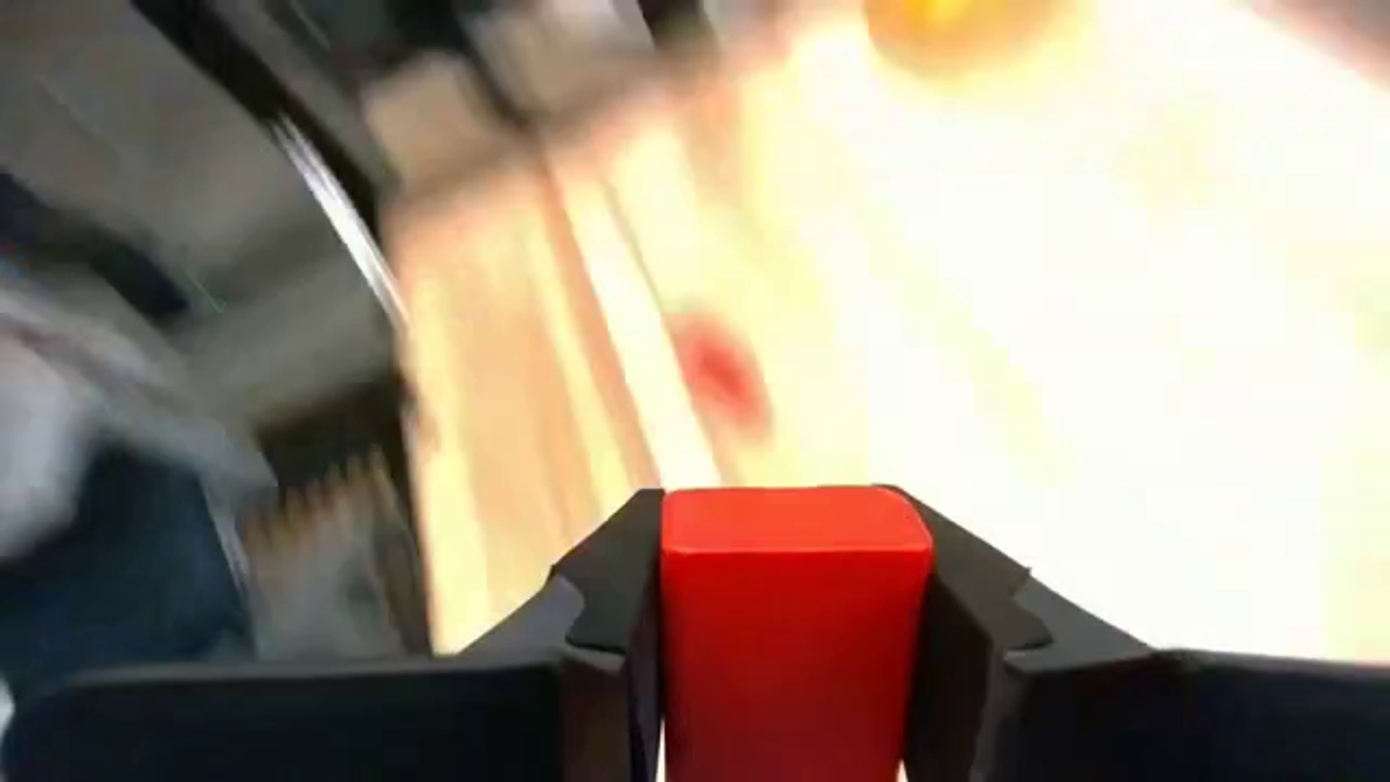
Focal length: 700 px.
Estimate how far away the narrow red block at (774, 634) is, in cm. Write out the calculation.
Real size: about 2.9 cm
Endpoints: (663, 634), (915, 634)
Apparent size = 915 - 663 = 252 px
Depth = focal length * real size / apparent size = 700 * 2.9 / 252 = 8.1 cm
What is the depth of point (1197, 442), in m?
0.370
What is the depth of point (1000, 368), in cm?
43.1
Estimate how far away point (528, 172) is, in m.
0.720
